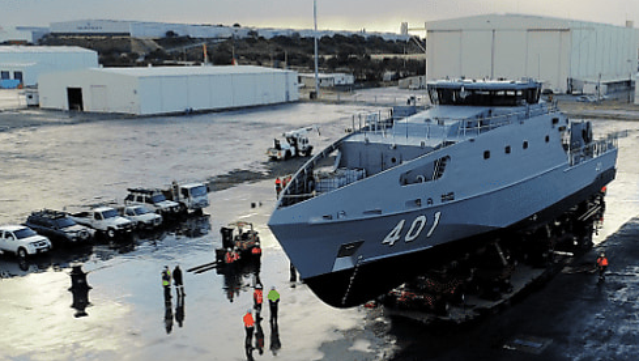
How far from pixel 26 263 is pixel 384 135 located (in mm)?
14886

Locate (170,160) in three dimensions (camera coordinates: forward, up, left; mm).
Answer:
(53006, 1391, 10535)

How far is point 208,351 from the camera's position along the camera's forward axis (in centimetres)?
1971

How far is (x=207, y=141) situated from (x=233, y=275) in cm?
3741

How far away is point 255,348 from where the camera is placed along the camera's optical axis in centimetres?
1979

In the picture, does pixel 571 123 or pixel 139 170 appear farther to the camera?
pixel 139 170

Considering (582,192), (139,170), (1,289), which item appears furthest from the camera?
(139,170)

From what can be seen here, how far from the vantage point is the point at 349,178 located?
75.7 feet

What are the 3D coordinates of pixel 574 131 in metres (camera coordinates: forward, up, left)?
(33.42, 2.40, -12.30)

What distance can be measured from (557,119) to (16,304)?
21.2m

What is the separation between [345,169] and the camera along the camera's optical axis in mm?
24715

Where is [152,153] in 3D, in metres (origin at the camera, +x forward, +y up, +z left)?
(56.09, 1.96, 12.48)

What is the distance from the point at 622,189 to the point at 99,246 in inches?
1144

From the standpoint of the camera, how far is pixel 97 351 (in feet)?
65.6

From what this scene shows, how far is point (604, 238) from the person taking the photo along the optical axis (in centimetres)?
3049

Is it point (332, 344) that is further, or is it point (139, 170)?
point (139, 170)

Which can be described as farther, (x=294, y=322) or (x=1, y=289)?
(x=1, y=289)

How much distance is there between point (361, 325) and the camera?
21357 millimetres

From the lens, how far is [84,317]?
74.9 feet

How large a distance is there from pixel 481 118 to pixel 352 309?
8.60 m

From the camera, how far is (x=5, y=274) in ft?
91.4

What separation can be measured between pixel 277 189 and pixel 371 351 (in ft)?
63.6

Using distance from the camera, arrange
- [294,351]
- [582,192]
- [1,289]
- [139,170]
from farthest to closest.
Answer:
[139,170] → [582,192] → [1,289] → [294,351]
